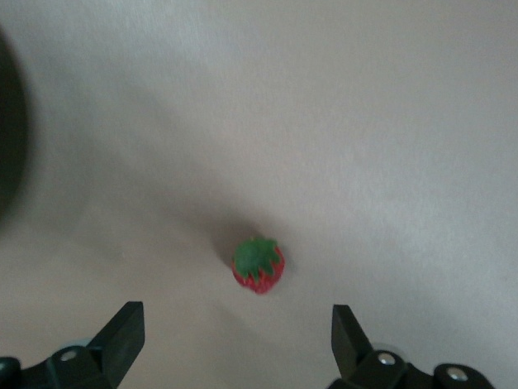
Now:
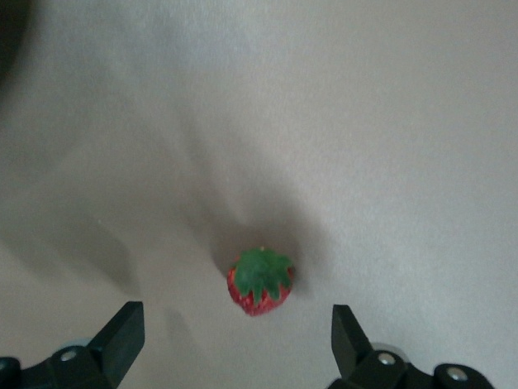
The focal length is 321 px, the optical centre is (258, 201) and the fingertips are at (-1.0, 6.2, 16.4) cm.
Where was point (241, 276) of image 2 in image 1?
[240, 264]
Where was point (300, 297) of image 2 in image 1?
[297, 272]
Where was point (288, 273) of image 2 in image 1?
[277, 251]
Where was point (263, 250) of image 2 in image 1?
[252, 239]
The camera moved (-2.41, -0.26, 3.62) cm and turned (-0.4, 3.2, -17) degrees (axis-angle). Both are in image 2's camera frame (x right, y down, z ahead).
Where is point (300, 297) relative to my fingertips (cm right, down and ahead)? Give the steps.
Same point in image 1: (297, 272)
Lens distortion: small
With the camera's turn undone = (297, 272) rotated by (0.4, -3.2, 17) degrees = (257, 275)
Shift in x = 257 - 300 = -43 px
Pixels from centre = 257 - 258 = -1 px
Depth = (focal length * move right - pixels from centre * move ahead) / shift = (321 * (-2.41) - (-1) * 3.62) / (-43) = (-773.61 - (-3.62)) / (-43) = -769.99 / (-43) = 17.9 cm
Right of the camera = (x - centre x) * depth / focal length = (300 - 258) * 17.9 / 321 = 2.3 cm
Down from the camera = (y - centre y) * depth / focal length = (297 - 201) * 17.9 / 321 = 5.4 cm
From the fingertips = (right, down, depth) - fingertips = (2.3, 5.4, 17.9) - (-1.0, 6.2, 16.4) = (3.3, -0.8, 1.5) cm
Would closing now pinch that exact spot? no
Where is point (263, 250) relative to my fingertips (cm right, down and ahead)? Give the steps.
Same point in image 1: (252, 239)
Lens distortion: small
With the camera's turn undone = (252, 239) rotated by (0.4, -3.2, 17) degrees = (224, 231)
Shift in x = 224 - 263 = -39 px
Pixels from centre = 224 - 258 = -34 px
Depth = (focal length * move right - pixels from centre * move ahead) / shift = (321 * (-2.41) - (-34) * 3.62) / (-39) = (-773.61 - (-123.08)) / (-39) = -650.53 / (-39) = 16.7 cm
Right of the camera = (x - centre x) * depth / focal length = (263 - 258) * 16.7 / 321 = 0.3 cm
Down from the camera = (y - centre y) * depth / focal length = (250 - 201) * 16.7 / 321 = 2.5 cm
From the fingertips = (right, down, depth) - fingertips = (0.3, 2.5, 16.7) - (-1.0, 6.2, 16.4) = (1.3, -3.7, 0.3) cm
Would closing now pinch that exact spot? no
